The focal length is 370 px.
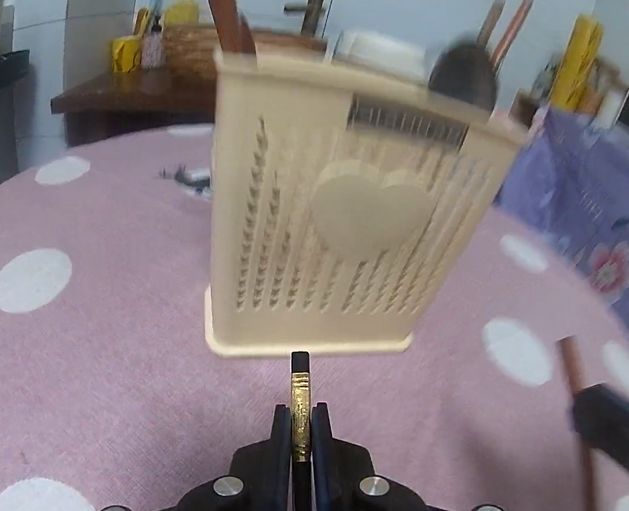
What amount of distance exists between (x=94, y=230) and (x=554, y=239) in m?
1.001

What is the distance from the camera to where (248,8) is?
93.1 centimetres

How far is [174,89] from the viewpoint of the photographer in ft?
2.305

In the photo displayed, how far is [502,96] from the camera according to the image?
44.03 inches

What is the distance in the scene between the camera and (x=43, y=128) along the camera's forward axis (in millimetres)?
705

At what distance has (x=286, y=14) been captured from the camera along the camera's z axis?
955 millimetres

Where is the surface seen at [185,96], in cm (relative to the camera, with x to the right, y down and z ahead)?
(-24.9, -32.7, 66.8)

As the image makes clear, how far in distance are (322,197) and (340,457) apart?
3.95 inches

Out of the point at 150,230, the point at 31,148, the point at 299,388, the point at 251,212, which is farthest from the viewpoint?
the point at 31,148

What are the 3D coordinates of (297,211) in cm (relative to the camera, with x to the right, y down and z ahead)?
(-0.7, -1.9, 15.6)

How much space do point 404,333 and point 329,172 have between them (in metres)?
0.128

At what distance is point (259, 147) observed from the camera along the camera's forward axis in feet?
0.434

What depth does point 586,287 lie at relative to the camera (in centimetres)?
40.3

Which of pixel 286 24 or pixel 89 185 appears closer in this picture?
pixel 89 185

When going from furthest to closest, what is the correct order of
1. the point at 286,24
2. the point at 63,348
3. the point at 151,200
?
the point at 286,24, the point at 151,200, the point at 63,348

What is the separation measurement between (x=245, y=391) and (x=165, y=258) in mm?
127

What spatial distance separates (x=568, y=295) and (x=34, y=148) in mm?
1124

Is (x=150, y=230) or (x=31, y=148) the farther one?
(x=31, y=148)

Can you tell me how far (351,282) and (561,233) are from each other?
0.899 meters

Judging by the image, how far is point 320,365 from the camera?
0.696ft

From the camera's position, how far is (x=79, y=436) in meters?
0.139

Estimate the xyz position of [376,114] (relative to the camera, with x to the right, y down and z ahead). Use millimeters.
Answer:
(23, -54, 132)
